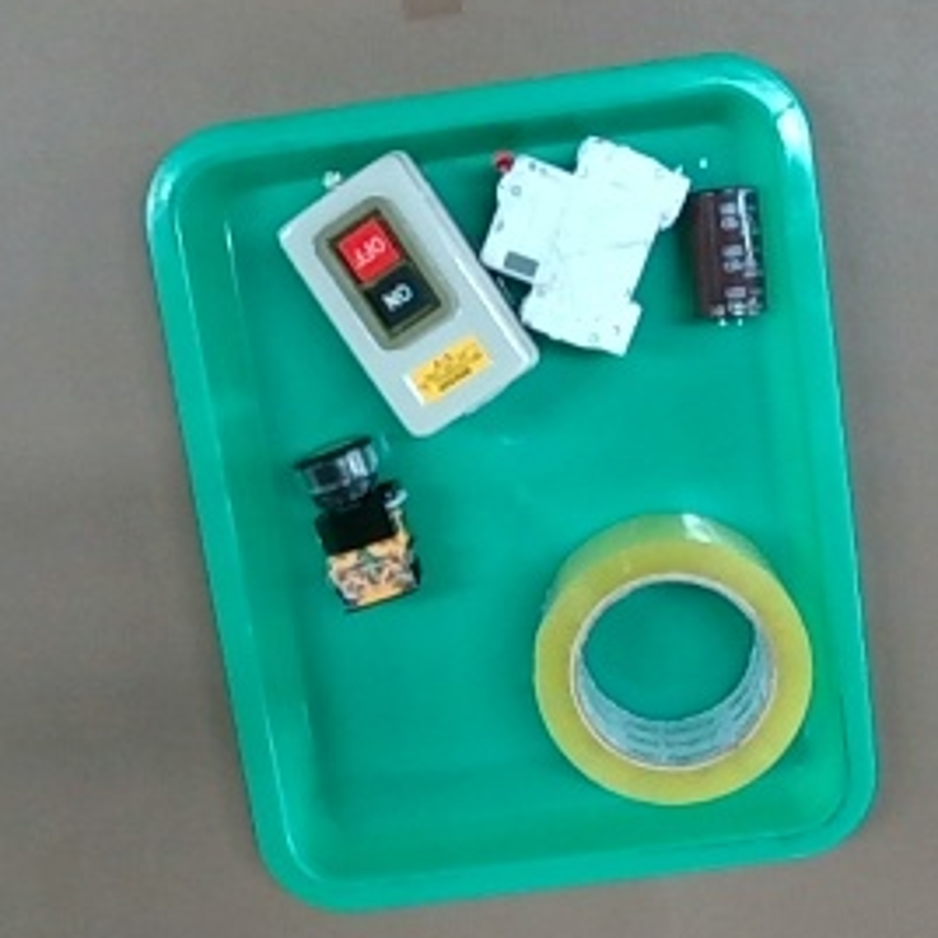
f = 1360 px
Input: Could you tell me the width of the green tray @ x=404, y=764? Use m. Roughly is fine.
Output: 0.26 m
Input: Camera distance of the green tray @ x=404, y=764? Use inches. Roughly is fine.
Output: 24 in
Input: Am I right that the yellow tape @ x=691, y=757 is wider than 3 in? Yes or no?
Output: yes
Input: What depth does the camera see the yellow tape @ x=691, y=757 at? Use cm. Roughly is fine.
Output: 55 cm
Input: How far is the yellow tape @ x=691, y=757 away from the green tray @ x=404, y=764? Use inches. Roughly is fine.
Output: 5 in
